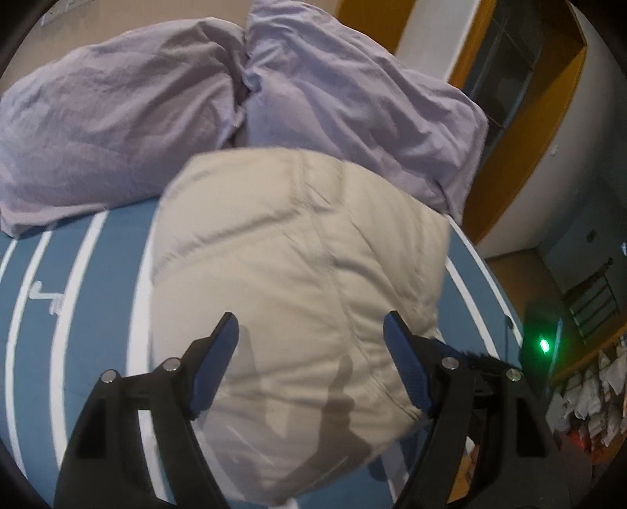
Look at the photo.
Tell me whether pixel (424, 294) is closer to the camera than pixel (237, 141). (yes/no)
yes
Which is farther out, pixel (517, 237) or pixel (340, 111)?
pixel (517, 237)
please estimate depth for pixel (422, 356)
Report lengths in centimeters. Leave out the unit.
7.7
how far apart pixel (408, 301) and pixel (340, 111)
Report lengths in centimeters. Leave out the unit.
31.0
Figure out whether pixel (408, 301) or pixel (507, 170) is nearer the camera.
pixel (408, 301)
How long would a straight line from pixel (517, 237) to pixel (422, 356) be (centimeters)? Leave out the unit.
241.4
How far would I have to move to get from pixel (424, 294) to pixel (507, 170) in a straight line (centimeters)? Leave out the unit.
146.1
